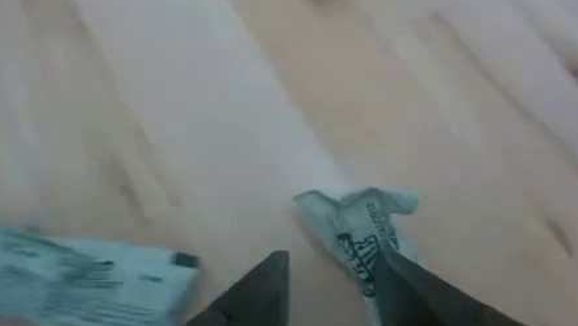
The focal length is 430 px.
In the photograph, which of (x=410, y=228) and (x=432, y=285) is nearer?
(x=432, y=285)

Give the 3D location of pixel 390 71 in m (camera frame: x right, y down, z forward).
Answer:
(0.031, -0.027, 0.131)

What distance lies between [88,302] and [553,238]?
12.5 centimetres

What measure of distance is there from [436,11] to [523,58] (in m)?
0.030

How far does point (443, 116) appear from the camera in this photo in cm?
12.6

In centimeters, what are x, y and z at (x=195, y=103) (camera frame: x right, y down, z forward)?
(-2.8, -1.8, 12.9)

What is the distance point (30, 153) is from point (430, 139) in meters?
0.117

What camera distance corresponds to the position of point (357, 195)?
119 mm

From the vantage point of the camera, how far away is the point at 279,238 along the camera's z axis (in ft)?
0.387

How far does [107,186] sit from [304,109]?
0.061 meters

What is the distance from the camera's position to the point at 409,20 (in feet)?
0.443

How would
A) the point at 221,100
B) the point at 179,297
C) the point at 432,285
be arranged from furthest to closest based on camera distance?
the point at 221,100 > the point at 179,297 > the point at 432,285

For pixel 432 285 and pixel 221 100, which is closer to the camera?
pixel 432 285

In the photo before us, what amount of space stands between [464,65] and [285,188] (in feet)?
0.217

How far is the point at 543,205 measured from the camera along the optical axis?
11.9 cm

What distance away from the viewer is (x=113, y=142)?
12.7cm

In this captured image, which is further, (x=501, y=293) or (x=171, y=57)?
(x=171, y=57)

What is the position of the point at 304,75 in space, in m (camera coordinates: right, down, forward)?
(0.005, -0.026, 0.131)

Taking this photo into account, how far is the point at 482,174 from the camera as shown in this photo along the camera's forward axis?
12.2 cm

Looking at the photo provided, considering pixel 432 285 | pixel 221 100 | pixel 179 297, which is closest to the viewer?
pixel 432 285

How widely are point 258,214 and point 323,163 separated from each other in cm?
2.4

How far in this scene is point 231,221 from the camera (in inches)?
4.71

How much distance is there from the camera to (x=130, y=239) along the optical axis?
0.119 m
